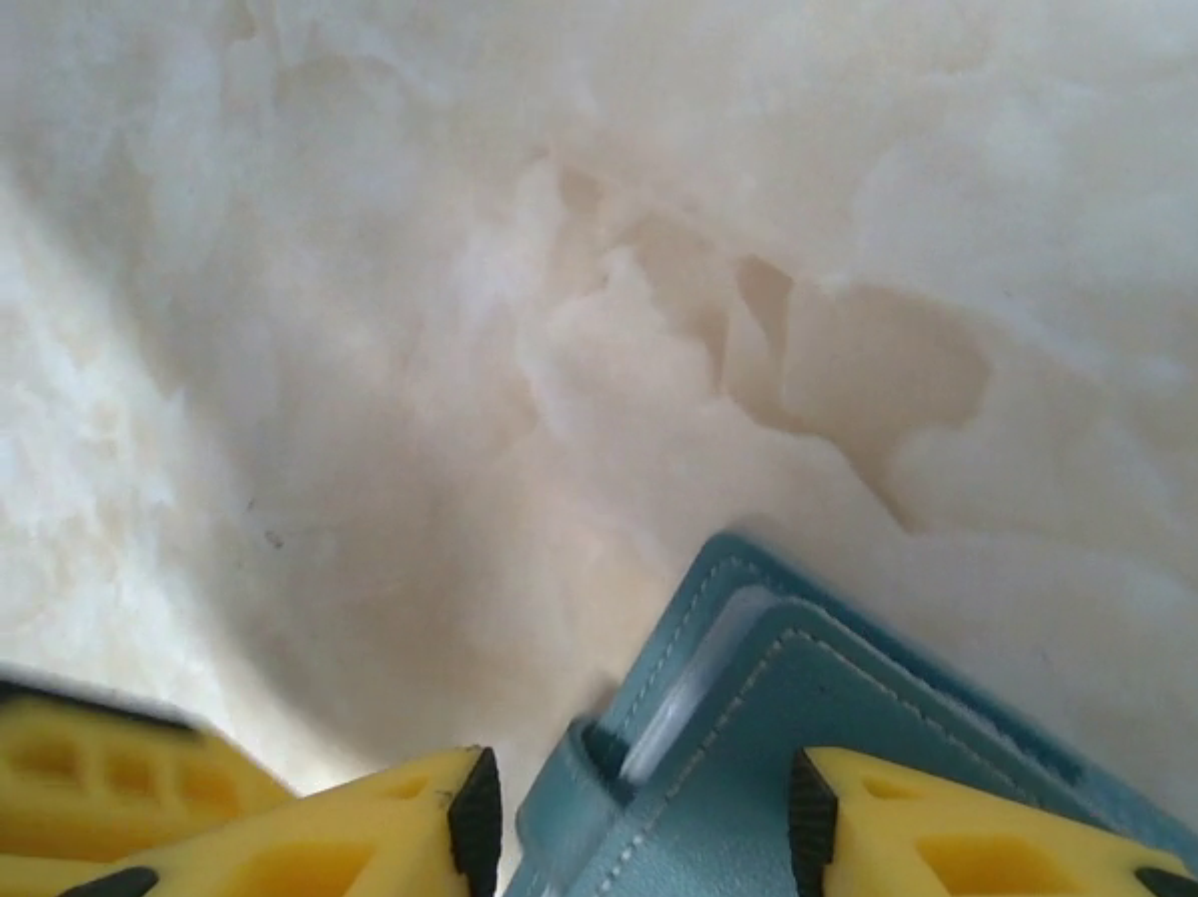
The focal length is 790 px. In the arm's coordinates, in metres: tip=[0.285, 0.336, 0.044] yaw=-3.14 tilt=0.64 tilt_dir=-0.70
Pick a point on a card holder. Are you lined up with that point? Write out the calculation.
Card holder: pixel (702, 821)
Where the gripper would land, going straight down: (661, 775)
Error right in the image: about 0.005 m
Error up in the image: about -0.005 m
Image right, in the arm's axes = (cos(yaw), sin(yaw)) = (cos(-3.14), sin(-3.14)) = (-1.000, -0.002)
Image up, in the arm's axes = (-sin(yaw), cos(yaw)) = (0.002, -1.000)
Move = error right * image right + error up * image up = 0.005 * (-1.000, -0.002) + (-0.005) * (0.002, -1.000) = (-0.005, 0.005) m
New position = tip + move = (0.285, 0.336) + (-0.005, 0.005) = (0.280, 0.341) m
Distance to move = sqrt((-0.005)^2 + 0.005^2) = 0.007 m
Lined up (within 0.02 m)? 0.007 < 0.02, so yes
